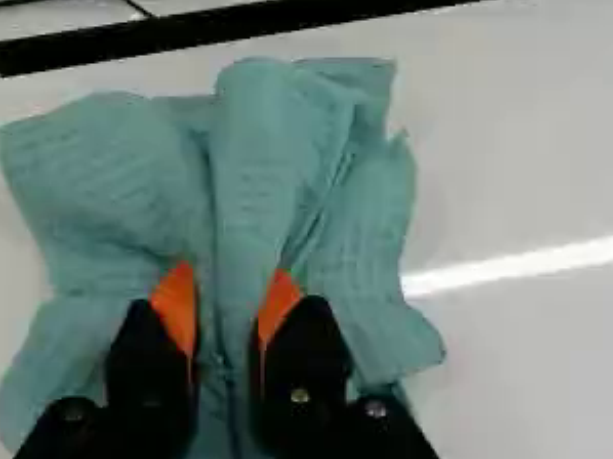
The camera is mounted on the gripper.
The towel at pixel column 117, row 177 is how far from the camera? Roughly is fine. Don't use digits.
Seven inches
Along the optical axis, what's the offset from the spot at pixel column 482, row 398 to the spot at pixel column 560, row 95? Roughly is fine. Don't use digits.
Four inches
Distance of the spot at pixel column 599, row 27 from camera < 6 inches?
No
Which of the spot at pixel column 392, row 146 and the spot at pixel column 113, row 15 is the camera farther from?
The spot at pixel column 113, row 15
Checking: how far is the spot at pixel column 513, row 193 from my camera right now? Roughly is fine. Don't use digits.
Ten inches
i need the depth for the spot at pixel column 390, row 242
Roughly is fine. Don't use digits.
Eight inches
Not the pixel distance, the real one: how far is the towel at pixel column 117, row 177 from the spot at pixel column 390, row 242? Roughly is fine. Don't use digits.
Four inches
